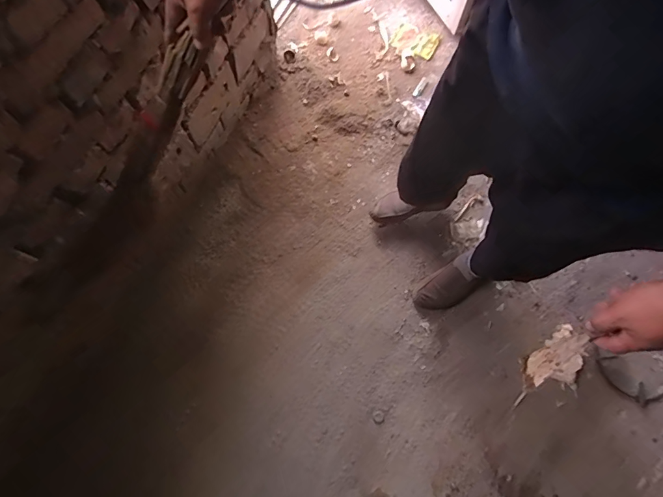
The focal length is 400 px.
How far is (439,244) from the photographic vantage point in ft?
3.875

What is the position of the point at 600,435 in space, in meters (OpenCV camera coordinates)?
(0.693, 0.482, 1.029)

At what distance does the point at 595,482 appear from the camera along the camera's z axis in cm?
99.5

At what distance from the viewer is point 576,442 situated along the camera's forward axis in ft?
3.358

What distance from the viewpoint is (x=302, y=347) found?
3.555 feet

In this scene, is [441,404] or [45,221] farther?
[441,404]

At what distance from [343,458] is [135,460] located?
507mm

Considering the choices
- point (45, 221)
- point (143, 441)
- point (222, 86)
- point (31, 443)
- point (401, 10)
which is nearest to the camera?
point (45, 221)

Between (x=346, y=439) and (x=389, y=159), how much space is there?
2.684ft

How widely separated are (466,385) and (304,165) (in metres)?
0.787

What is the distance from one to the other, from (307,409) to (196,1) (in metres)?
0.916

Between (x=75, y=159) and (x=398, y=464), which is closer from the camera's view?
(x=75, y=159)

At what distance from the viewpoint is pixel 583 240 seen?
0.573m

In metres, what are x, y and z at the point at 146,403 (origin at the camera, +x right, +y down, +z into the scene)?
(-0.469, 0.393, 1.012)

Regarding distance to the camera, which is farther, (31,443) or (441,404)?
(441,404)

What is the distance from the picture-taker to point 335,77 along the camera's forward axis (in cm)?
131.6

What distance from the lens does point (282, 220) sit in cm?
120.3

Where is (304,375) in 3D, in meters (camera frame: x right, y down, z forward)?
(-0.072, 0.338, 1.063)

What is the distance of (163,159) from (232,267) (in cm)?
34.5

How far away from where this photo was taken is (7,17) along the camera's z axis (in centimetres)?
56.2

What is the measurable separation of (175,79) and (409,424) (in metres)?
1.022

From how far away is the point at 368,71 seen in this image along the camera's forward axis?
1.359m

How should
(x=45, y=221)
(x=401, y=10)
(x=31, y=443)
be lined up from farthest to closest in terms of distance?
(x=401, y=10), (x=31, y=443), (x=45, y=221)
